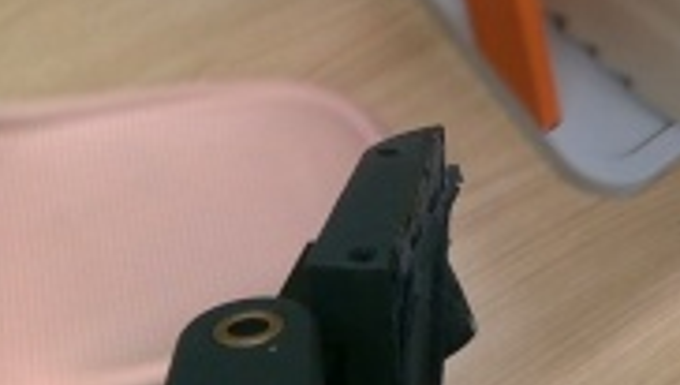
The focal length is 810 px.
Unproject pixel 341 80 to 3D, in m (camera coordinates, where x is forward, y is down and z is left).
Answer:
(0.273, -0.037, -0.002)

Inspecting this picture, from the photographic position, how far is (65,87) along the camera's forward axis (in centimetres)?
27.2

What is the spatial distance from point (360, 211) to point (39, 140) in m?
0.20

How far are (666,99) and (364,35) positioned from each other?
0.340 ft

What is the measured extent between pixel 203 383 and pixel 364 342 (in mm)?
16

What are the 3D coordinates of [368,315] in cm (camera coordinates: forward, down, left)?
(7.7, 1.1, -0.3)

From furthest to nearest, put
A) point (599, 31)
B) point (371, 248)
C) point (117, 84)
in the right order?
1. point (117, 84)
2. point (599, 31)
3. point (371, 248)

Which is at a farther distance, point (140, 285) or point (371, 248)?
point (140, 285)

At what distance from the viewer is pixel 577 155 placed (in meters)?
0.25

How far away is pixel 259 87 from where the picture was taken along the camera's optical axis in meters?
0.27

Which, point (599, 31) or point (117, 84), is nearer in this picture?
point (599, 31)

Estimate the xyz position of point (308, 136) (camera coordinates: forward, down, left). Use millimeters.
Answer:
(254, -17, 8)

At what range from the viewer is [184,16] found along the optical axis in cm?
28.1

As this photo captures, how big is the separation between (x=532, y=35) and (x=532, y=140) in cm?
4.2

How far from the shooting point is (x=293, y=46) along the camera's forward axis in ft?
0.91

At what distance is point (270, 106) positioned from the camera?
0.859 ft

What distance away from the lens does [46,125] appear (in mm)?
267

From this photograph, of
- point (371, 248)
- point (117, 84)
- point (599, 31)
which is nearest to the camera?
point (371, 248)

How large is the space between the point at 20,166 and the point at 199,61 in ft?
0.20

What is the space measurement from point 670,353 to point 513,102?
0.310 feet

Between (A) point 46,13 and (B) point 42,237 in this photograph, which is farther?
(A) point 46,13

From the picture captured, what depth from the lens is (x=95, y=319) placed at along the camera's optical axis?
0.25 meters

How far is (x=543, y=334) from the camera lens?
24.2cm
